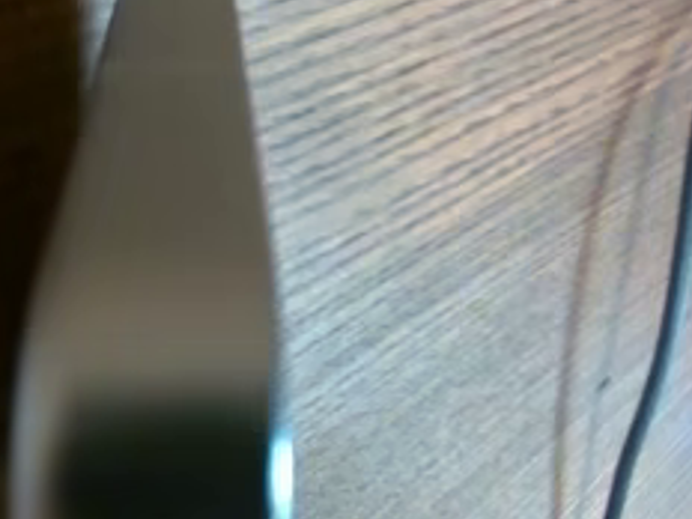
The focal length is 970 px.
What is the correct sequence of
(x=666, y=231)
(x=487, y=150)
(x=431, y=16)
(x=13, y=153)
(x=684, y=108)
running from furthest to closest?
(x=666, y=231)
(x=684, y=108)
(x=487, y=150)
(x=431, y=16)
(x=13, y=153)

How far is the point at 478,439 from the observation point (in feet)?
0.652

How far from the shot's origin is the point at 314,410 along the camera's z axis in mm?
145

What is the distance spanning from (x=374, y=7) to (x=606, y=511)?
0.211 m

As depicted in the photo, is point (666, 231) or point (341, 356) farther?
point (666, 231)

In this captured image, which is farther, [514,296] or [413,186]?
[514,296]

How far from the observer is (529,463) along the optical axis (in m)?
0.228

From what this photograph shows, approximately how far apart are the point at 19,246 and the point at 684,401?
0.885ft

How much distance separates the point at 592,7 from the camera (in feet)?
0.550

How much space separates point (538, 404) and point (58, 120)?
154 mm

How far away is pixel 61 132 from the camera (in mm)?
89

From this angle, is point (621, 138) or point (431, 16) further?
point (621, 138)

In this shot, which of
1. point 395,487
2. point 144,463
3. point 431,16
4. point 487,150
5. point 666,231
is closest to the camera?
point 144,463

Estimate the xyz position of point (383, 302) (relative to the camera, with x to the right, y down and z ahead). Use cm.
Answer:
(0.5, 0.7, 14.9)

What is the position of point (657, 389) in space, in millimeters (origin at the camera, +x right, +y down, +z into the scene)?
(82, 35, 275)

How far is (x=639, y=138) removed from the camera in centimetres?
20.6

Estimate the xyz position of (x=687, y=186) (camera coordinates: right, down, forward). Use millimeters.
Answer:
(74, -16, 230)

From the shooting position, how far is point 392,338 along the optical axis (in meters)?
0.155

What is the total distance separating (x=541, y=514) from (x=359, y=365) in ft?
0.396

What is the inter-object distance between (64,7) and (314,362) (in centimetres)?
7.0

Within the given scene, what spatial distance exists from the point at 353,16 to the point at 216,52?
4.7 centimetres

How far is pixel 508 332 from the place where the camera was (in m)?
0.190

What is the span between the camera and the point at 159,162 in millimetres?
64
